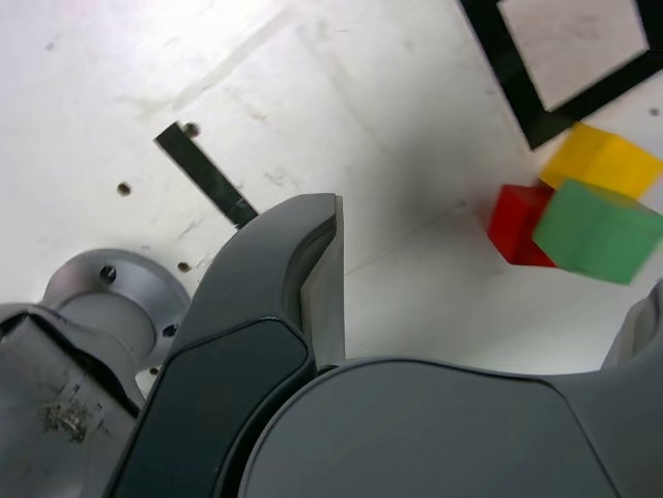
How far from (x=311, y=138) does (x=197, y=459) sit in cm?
22.1

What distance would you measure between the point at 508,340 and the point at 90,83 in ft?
1.141

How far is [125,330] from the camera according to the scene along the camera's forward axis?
0.898ft

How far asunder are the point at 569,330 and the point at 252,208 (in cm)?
26.5

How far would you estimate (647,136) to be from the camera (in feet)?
0.822

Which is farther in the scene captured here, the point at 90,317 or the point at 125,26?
the point at 90,317

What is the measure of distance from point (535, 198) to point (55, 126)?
30.4cm

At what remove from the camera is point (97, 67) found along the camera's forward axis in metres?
0.235

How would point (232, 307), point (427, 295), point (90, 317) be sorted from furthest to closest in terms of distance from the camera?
point (427, 295)
point (90, 317)
point (232, 307)

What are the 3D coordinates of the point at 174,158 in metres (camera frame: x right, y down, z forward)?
(-0.099, -0.059, 0.261)

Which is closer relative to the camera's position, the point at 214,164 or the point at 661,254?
the point at 214,164

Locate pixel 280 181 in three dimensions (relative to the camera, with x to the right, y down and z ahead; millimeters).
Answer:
(-32, -45, 268)

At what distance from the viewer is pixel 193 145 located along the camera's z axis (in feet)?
0.842

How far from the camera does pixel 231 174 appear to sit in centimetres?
26.6

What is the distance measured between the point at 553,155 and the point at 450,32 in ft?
0.337

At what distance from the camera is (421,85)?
0.784ft

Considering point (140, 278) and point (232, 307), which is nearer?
point (232, 307)

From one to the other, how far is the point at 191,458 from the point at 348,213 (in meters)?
0.230

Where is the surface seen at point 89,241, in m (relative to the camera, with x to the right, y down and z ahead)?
(-0.172, -0.006, 0.290)

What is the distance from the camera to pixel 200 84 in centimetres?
23.9

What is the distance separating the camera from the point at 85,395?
22.2 cm

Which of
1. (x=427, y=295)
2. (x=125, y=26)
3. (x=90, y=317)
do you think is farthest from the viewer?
(x=427, y=295)

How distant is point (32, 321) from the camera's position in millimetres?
213
